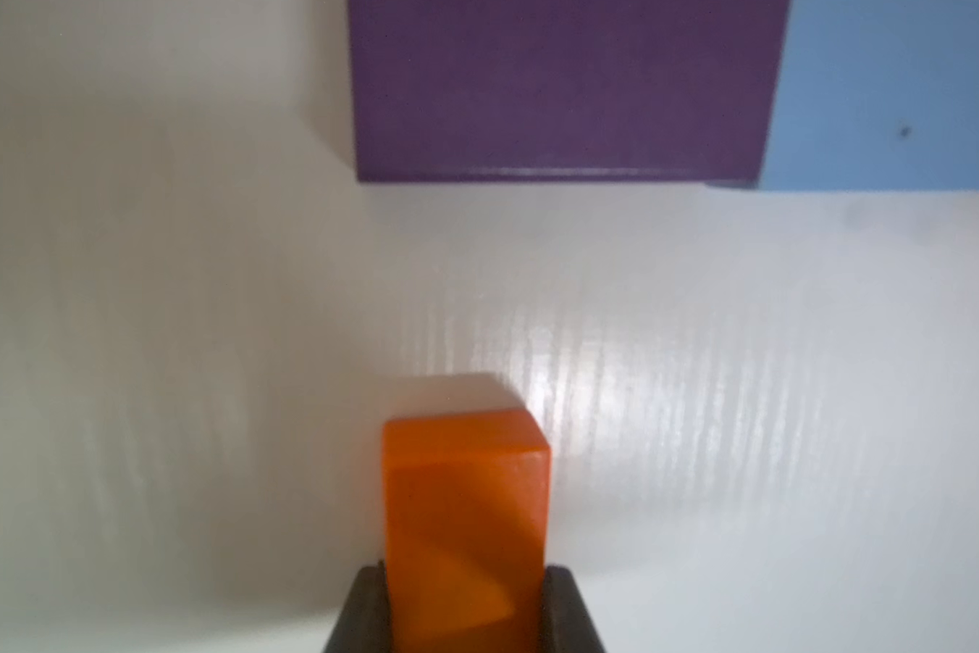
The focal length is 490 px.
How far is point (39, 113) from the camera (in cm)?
6.7
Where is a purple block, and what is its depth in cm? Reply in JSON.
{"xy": [555, 53], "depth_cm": 6.4}
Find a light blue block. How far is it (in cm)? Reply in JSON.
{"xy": [937, 77], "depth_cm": 7.2}
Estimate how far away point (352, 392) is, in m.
0.09
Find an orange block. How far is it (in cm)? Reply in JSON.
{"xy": [463, 463], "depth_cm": 7.5}
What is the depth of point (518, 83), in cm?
6.4
